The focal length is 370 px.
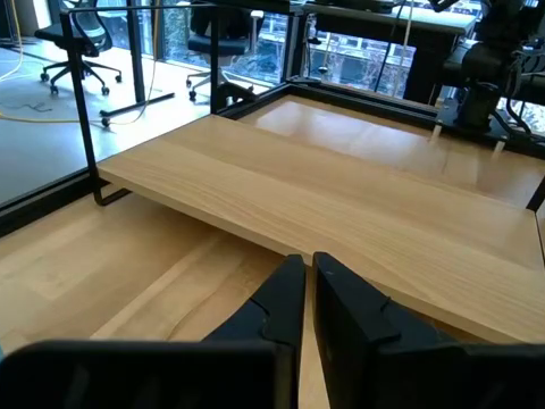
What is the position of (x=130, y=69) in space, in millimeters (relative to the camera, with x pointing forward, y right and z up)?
(2757, -1068, 1007)

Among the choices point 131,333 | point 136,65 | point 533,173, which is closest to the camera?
point 131,333

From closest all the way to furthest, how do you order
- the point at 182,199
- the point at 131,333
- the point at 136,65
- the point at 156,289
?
the point at 131,333 < the point at 156,289 < the point at 182,199 < the point at 136,65

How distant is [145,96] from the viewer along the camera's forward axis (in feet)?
8.25

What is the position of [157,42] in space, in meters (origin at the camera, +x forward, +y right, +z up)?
(2.955, -0.925, 1.298)

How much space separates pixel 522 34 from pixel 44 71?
313.4 centimetres

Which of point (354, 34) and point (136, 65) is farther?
point (136, 65)

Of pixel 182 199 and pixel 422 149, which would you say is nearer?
pixel 182 199

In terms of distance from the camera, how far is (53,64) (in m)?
2.74

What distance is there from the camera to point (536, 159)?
2.039 feet

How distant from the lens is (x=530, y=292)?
273 mm

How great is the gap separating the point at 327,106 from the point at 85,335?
62.6 centimetres

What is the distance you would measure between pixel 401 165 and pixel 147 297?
0.41 meters

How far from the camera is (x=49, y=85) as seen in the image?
269.1 centimetres

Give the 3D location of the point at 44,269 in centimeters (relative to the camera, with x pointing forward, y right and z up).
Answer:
(29.6, -18.5, -5.3)

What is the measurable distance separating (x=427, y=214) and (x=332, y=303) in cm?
30.4

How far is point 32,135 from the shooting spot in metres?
2.05

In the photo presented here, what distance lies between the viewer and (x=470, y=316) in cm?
24.9

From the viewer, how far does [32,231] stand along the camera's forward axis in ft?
1.08

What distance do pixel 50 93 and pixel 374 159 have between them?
2736mm

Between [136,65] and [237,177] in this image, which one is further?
[136,65]

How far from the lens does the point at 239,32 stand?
2.77 meters

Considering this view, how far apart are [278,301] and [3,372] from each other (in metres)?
0.05
